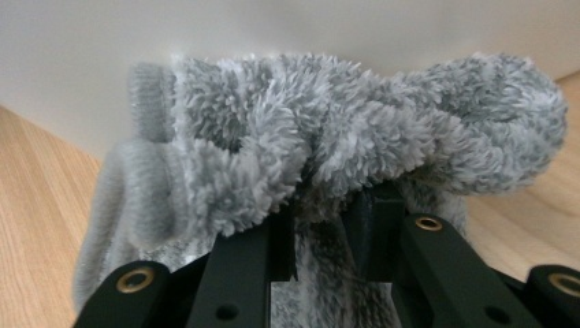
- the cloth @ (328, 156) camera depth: 7.8 cm
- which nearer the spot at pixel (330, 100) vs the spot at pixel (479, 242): the spot at pixel (330, 100)
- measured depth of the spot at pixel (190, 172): 6.8 cm
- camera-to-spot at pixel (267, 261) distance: 6.0 cm
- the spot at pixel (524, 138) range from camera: 8.3 cm
